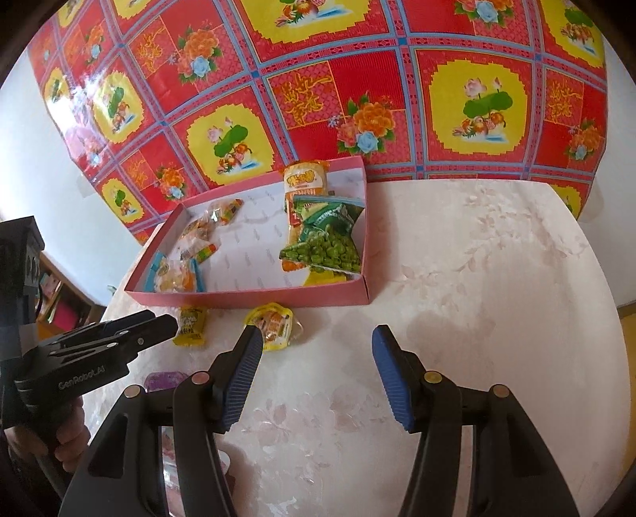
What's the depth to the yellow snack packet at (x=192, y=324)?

7.3 in.

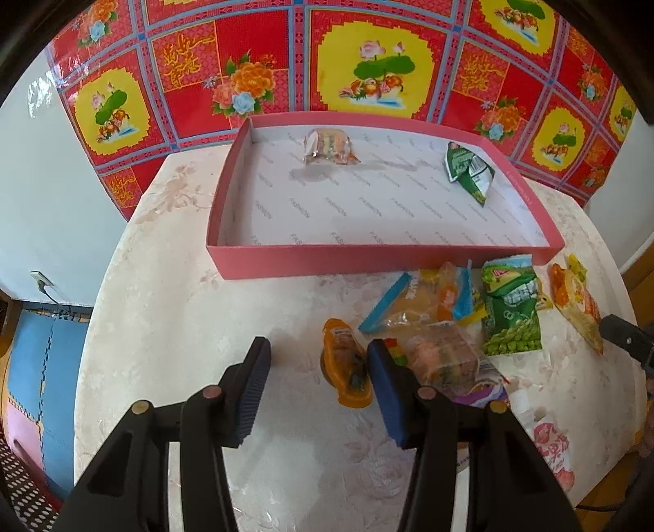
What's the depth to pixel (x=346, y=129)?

8.8 in.

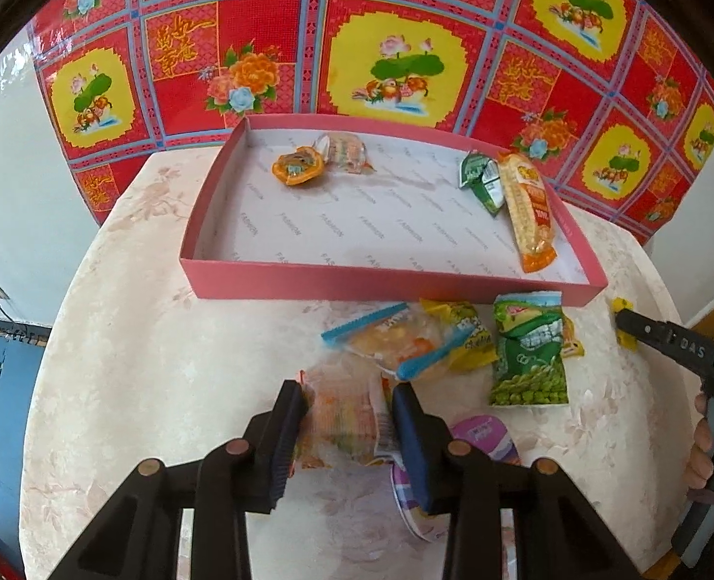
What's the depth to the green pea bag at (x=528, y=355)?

5.1 in.

